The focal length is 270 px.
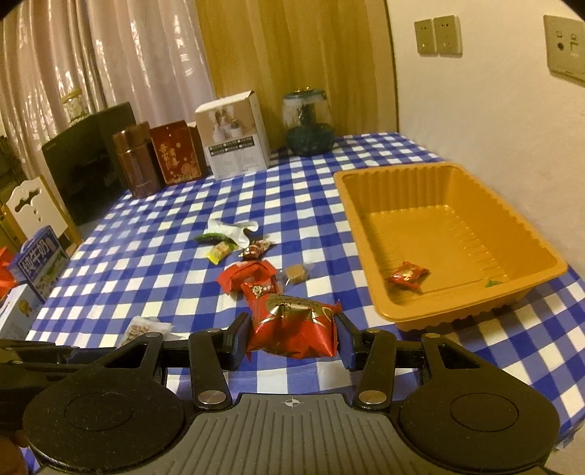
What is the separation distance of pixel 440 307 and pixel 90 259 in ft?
1.94

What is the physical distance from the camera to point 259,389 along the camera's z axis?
0.22m

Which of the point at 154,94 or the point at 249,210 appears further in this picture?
the point at 154,94

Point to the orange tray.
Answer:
(366, 233)

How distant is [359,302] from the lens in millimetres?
279

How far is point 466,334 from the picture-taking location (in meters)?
0.22

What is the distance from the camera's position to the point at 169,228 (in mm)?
489

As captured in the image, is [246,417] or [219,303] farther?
[219,303]

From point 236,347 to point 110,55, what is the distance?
186.4cm

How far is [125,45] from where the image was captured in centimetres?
102.6

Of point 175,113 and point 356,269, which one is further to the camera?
point 175,113

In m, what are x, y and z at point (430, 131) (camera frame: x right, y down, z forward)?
(0.344, -0.299, 0.566)

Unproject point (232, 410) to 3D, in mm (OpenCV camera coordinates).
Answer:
(-13, 35, 53)

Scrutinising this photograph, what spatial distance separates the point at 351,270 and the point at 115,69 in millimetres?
1763

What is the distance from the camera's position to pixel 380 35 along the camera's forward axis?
55.1cm

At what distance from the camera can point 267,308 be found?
134 mm

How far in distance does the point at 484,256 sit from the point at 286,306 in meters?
0.30

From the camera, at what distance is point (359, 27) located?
21.15 inches

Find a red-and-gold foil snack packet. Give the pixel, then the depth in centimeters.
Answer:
[293, 325], 13.0 centimeters
